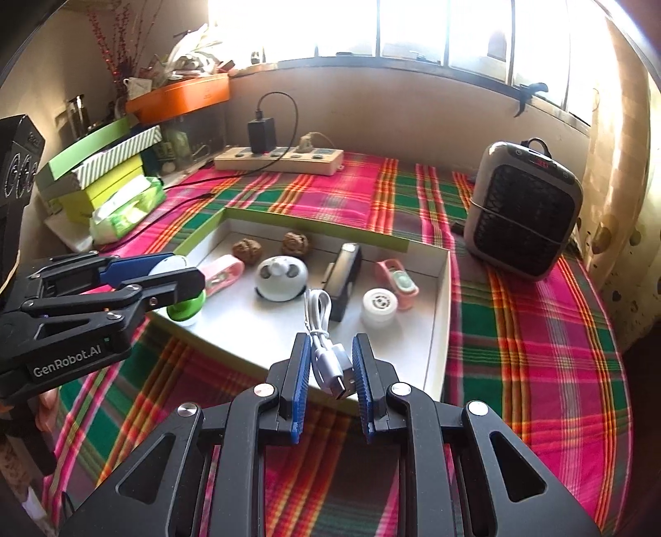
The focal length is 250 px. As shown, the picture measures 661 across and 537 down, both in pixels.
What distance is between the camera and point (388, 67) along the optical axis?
374 mm

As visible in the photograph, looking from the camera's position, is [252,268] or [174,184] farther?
[174,184]

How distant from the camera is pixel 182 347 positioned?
7.09 inches

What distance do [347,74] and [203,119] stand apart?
354mm

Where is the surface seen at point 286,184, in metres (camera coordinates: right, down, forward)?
(-0.065, -0.147, 0.378)

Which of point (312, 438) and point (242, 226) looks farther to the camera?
point (242, 226)

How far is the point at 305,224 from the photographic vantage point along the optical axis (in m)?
0.24

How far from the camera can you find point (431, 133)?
43.2cm

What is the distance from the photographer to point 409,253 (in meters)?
0.22

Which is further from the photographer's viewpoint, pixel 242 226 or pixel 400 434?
pixel 242 226

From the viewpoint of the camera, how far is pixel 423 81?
0.37m

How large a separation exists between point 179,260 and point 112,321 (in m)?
0.08

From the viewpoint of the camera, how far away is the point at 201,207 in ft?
1.12

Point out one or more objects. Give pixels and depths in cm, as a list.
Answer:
- heater (524, 211): 18.3 cm

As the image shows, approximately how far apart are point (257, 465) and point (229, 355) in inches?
4.12

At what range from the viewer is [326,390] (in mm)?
109

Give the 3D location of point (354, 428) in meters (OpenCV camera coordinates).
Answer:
(0.017, 0.097, 0.141)
